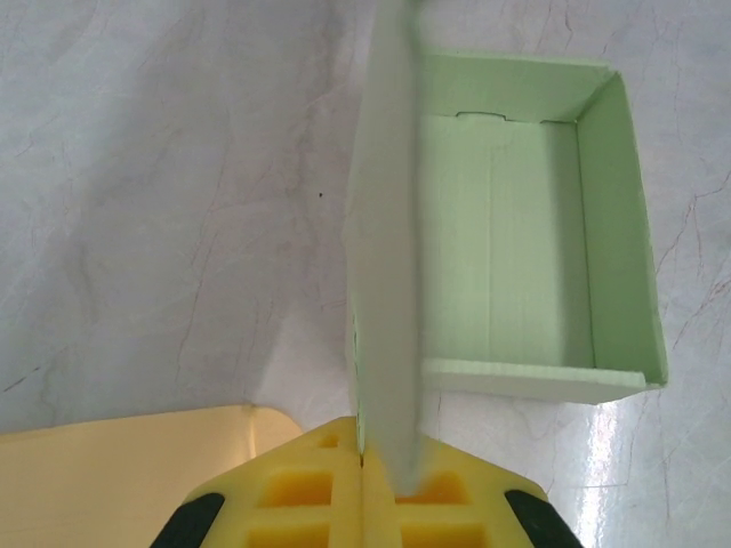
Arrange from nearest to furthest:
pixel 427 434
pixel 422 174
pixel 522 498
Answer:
pixel 522 498, pixel 427 434, pixel 422 174

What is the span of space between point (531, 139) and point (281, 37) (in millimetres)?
152

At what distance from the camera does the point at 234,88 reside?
24.7 cm

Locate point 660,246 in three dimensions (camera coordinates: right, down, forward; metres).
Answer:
(0.151, -0.015, 0.222)

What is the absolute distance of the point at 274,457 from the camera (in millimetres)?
74

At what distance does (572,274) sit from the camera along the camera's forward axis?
21.0 centimetres

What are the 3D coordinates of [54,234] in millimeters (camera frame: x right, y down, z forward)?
(-152, -20, 222)

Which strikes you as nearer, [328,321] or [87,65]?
[328,321]

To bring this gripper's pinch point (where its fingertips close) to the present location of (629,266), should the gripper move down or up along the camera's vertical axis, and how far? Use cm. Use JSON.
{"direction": "up", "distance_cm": 3.9}

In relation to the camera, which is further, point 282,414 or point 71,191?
point 71,191

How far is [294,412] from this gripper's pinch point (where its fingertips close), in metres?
0.11

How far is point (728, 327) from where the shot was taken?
21.1 centimetres

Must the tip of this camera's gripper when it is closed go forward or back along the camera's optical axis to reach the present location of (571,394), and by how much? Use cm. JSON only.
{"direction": "forward", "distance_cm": 8.0}

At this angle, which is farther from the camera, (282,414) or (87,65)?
(87,65)

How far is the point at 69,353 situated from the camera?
0.20m

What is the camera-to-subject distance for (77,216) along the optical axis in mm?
225

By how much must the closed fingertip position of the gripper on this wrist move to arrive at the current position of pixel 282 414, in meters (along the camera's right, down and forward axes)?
(-0.034, 0.026, 0.105)

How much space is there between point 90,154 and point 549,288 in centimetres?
24.2

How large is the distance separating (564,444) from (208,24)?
0.955 ft

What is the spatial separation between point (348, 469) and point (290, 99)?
0.720ft

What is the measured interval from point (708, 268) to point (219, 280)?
9.44 inches

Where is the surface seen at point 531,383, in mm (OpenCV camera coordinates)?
(62, 39, 161)

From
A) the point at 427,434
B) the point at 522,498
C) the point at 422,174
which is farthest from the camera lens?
the point at 422,174

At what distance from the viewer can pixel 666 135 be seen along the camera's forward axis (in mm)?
240

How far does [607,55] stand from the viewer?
10.05 inches

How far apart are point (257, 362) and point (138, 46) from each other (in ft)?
0.64

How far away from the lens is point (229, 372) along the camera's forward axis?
0.20 metres
